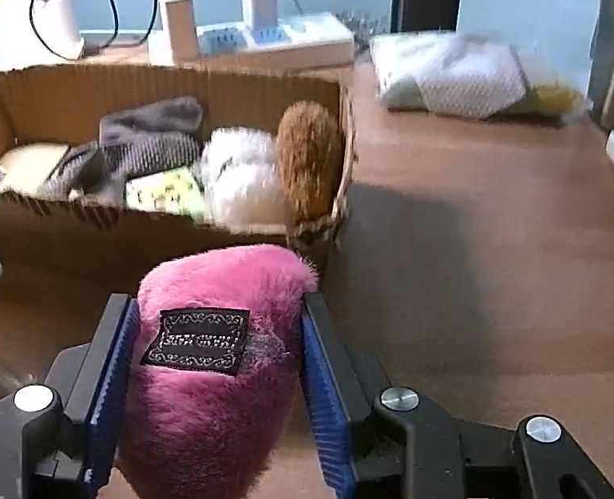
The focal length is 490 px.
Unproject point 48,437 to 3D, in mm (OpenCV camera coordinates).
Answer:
(-41, 33, 71)

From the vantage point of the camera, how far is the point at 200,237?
20.2 centimetres

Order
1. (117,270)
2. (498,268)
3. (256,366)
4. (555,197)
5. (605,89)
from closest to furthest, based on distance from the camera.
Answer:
1. (256,366)
2. (117,270)
3. (498,268)
4. (555,197)
5. (605,89)

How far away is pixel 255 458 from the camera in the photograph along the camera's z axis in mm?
100

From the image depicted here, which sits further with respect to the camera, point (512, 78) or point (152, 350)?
point (512, 78)

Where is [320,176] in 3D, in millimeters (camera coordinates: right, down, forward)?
(7, -36, 241)

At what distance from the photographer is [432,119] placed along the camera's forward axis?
1.230ft

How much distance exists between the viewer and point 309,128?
0.792 ft

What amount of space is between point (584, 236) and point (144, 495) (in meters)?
0.294

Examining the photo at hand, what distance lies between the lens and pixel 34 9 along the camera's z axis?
381mm

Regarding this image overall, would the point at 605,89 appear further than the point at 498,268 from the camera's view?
Yes

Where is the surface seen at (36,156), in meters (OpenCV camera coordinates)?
(-0.197, -0.064, 0.316)

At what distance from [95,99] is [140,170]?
0.238 feet

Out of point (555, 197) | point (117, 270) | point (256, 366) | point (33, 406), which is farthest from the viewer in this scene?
point (555, 197)

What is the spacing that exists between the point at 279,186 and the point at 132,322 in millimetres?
157

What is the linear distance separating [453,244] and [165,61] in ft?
0.918

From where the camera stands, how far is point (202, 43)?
40.4cm

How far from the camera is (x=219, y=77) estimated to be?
0.285 meters

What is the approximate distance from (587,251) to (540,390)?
10.9 cm

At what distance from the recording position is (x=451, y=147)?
13.78 inches

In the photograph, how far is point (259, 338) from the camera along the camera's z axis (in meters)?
0.106

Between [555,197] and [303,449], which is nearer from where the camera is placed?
[303,449]
